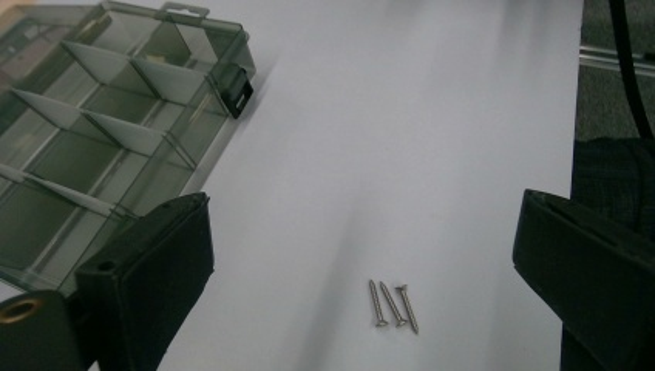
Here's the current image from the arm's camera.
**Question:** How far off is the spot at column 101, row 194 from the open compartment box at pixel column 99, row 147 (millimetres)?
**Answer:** 31 mm

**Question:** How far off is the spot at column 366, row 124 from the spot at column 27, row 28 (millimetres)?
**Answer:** 328 mm

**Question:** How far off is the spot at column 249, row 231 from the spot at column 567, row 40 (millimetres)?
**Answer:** 268 mm

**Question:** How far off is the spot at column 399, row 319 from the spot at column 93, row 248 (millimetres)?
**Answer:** 155 mm

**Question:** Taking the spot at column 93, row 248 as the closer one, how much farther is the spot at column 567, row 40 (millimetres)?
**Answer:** 86 mm

